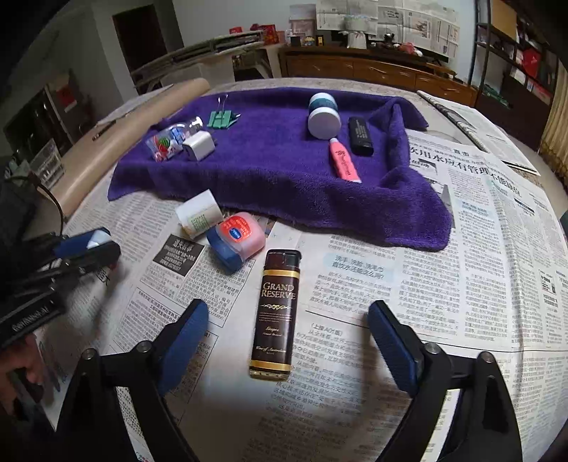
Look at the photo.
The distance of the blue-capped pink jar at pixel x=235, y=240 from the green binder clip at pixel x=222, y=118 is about 22.7 cm.
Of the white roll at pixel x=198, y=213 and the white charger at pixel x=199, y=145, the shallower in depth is the white roll.
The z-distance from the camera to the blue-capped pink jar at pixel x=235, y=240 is 13.9 cm.
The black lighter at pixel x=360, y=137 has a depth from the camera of 20.4 cm.
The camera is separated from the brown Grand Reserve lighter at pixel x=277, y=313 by 11.9 cm.
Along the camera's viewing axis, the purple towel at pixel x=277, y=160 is 20.9 cm out.
